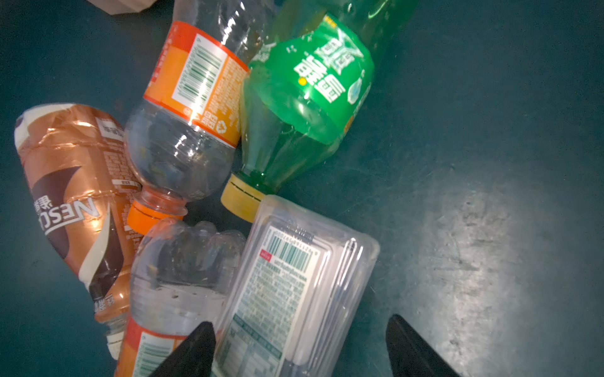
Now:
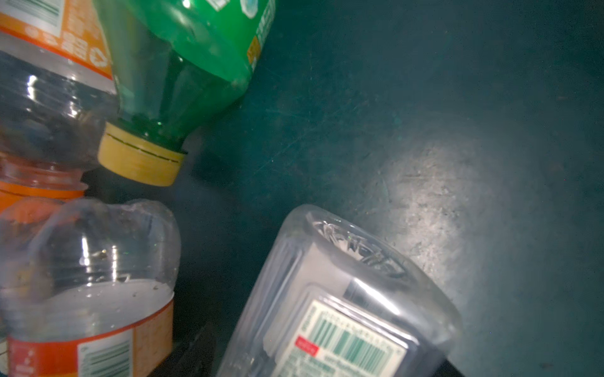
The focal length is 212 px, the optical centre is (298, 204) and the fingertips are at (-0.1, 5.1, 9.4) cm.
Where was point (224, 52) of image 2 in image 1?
[330, 130]
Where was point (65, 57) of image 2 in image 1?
[201, 127]
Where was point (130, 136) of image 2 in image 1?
[247, 186]
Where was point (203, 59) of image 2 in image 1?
[314, 135]
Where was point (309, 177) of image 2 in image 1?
[381, 229]
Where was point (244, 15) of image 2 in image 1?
[348, 103]
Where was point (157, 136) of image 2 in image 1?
[263, 186]
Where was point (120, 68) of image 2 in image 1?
[253, 143]
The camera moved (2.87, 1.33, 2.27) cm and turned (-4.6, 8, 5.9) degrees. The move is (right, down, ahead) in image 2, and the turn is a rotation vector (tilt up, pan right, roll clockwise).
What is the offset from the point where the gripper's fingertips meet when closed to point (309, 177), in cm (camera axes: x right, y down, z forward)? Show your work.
Same point in image 1: (381, 229)
Lens distortion: small
Corrected for the turn = (381, 229) rotated by (4.6, -8, -5.9) degrees = (349, 204)
Disparity in x = 349 - 309 = 40 px
Pixels from centre = 349 - 298 = 51 px
Depth = (focal length × move right - pixels from centre × move ahead) / disparity = (212 × 2.87 - 51 × 2.27) / 40 = (608.44 - 115.77) / 40 = 492.67 / 40 = 12.3 cm
Right of the camera ≈ 0.6 cm
Down from the camera ≈ -1.4 cm
Offset = (right, down, depth) - fingertips = (0.6, -1.4, 12.3) - (-0.1, 5.1, 9.4) = (0.7, -6.5, 2.9) cm
Between the fingers? no
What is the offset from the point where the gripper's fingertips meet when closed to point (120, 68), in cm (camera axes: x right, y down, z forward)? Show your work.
Same point in image 1: (253, 143)
Lens distortion: small
Corrected for the turn = (253, 143) rotated by (4.6, -8, -5.9) degrees = (212, 128)
Disparity in x = 212 - 120 = 92 px
Pixels from centre = 212 - 298 = -86 px
Depth = (focal length × move right - pixels from centre × move ahead) / disparity = (212 × 2.87 - (-86) × 2.27) / 92 = (608.44 - (-195.22)) / 92 = 803.66 / 92 = 8.7 cm
Right of the camera ≈ -7.3 cm
Down from the camera ≈ -5.3 cm
Offset = (right, down, depth) - fingertips = (-7.3, -5.3, 8.7) - (-0.1, 5.1, 9.4) = (-7.2, -10.4, -0.7) cm
Between the fingers? no
